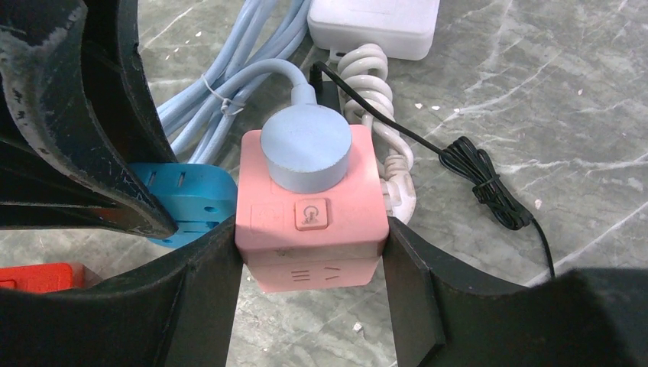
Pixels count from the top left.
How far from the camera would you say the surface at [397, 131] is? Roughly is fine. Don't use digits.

one hundred ninety-five millimetres

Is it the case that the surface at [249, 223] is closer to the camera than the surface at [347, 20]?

yes

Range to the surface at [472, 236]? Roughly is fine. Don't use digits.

one hundred ninety-nine millimetres

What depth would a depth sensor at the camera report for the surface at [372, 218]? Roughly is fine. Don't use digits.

one hundred twenty-eight millimetres

